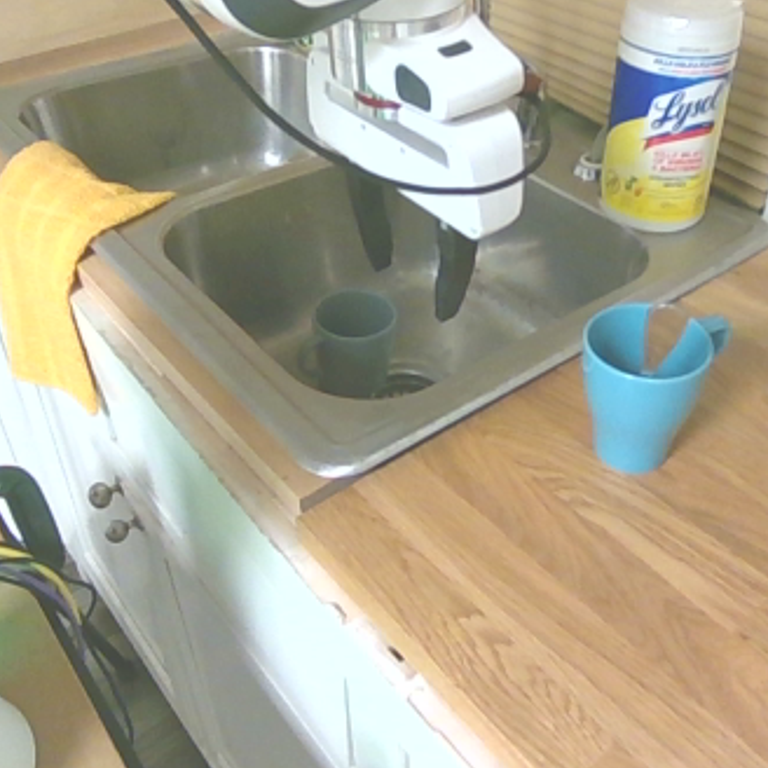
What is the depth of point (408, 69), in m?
0.525
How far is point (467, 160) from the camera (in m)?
0.532
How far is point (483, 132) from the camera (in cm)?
53.4
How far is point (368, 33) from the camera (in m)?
0.535
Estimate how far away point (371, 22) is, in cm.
53.1
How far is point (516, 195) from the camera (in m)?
0.563
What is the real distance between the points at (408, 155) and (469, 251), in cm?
8.0
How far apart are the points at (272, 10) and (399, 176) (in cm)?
17.4
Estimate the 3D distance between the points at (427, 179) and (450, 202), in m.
0.025
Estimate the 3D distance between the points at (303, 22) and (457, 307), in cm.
25.5
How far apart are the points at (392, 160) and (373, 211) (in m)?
0.084
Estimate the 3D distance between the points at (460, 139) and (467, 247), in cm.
10.9
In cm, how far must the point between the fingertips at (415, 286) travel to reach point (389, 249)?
4.2
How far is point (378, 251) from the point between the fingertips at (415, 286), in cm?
4.3
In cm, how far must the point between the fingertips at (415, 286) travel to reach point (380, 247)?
4.4
